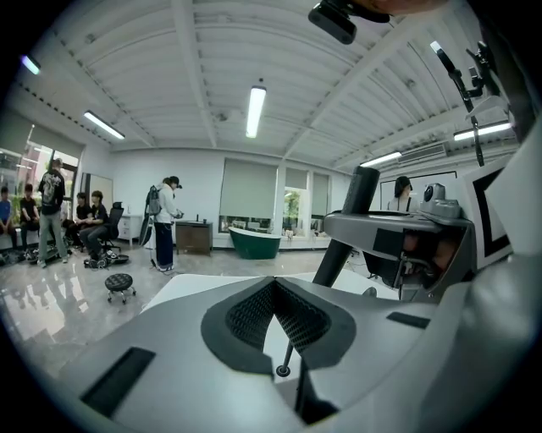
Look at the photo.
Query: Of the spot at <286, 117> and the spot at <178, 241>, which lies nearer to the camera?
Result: The spot at <286, 117>
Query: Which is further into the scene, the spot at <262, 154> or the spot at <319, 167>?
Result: The spot at <319, 167>
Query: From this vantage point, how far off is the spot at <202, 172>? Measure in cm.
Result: About 313 centimeters
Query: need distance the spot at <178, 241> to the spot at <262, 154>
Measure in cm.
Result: About 309 centimeters
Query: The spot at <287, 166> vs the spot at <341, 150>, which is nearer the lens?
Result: The spot at <341, 150>
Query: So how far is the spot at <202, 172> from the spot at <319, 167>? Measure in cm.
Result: About 362 centimeters
